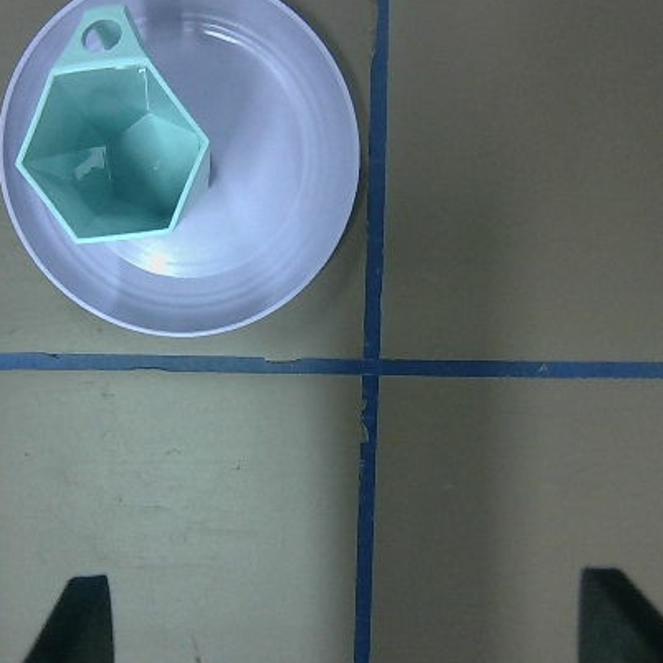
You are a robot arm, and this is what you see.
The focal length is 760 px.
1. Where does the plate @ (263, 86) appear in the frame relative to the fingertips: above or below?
In the frame, the plate @ (263, 86) is above the fingertips.
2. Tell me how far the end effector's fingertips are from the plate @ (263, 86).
Around 337 millimetres to the plate.
